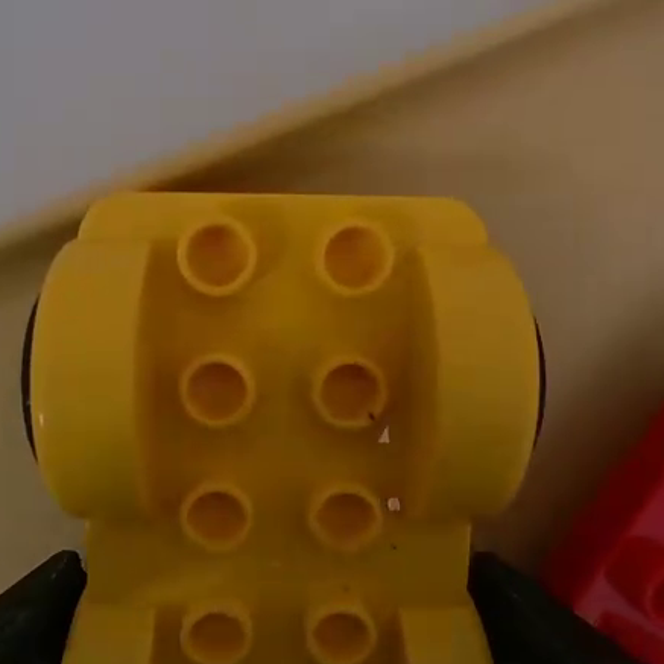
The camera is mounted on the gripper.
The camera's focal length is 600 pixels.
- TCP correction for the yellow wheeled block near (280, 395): Right 0.1 cm, up 3.7 cm
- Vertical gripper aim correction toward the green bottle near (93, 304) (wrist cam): Not found
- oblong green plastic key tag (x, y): Not in view
